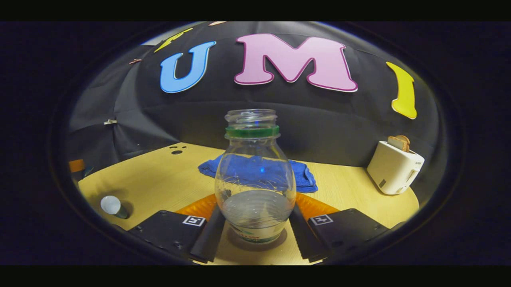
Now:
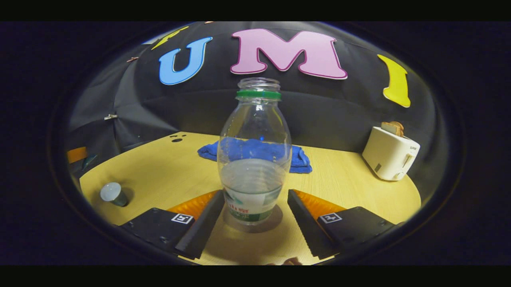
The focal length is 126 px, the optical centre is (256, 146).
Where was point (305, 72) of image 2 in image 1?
[314, 84]
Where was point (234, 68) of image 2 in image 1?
[238, 78]
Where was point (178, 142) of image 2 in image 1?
[178, 154]
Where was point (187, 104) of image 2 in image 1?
[188, 114]
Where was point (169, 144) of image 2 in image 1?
[169, 155]
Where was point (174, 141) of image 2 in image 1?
[174, 153]
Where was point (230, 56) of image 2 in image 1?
[235, 63]
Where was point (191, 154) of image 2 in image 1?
[192, 168]
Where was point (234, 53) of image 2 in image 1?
[238, 60]
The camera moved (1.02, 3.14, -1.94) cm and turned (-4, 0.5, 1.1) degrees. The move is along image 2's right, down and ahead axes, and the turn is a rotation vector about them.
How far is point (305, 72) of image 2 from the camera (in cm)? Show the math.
In image 1: (314, 84)
Lens distortion: too large to triangulate
Depth: about 30.9 cm
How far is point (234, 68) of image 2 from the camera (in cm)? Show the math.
In image 1: (238, 78)
Lens distortion: too large to triangulate
Depth: about 36.4 cm
